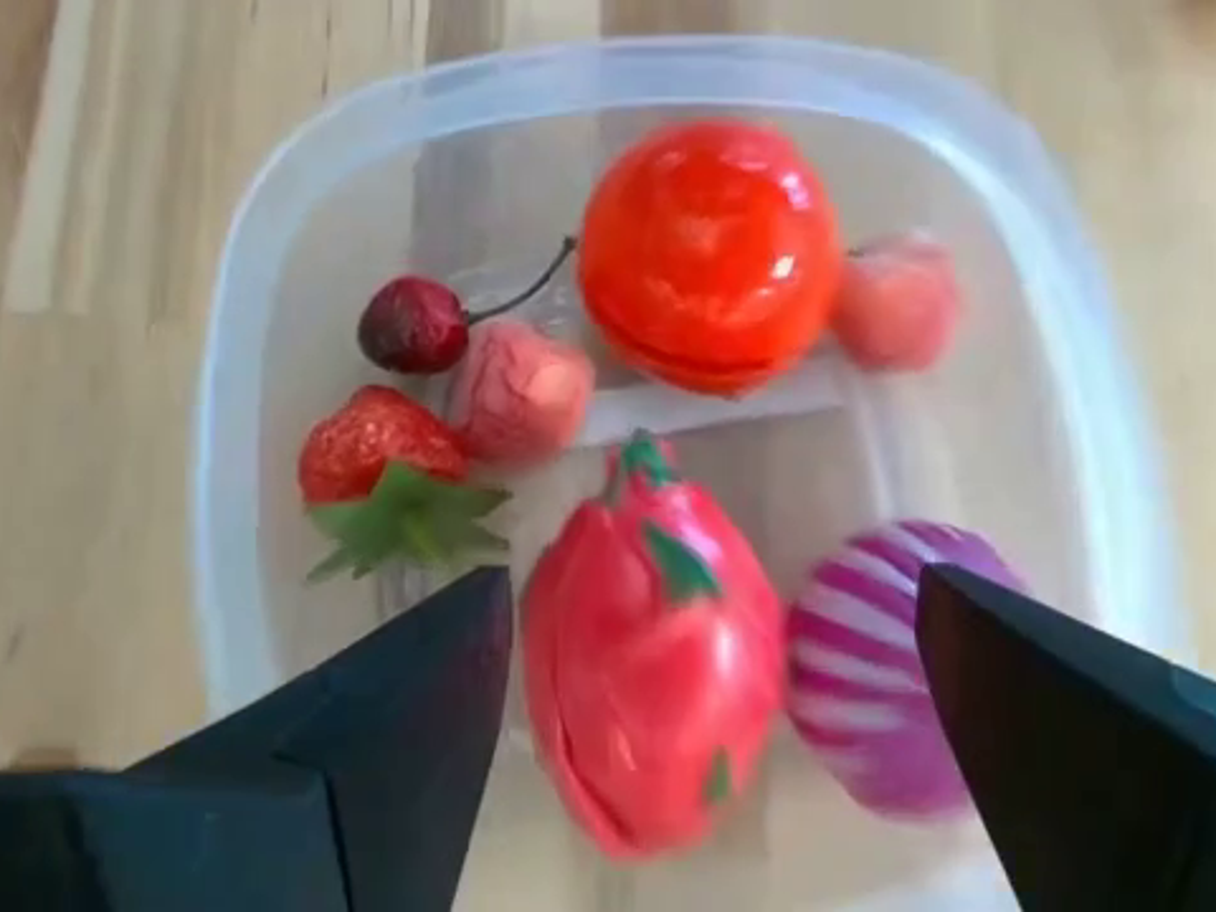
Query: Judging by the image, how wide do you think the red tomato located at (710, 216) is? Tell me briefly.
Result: About 0.050 m across.
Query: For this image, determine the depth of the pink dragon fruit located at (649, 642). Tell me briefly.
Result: Looks like 0.128 m.
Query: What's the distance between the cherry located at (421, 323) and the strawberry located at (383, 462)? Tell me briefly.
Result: approx 0.031 m
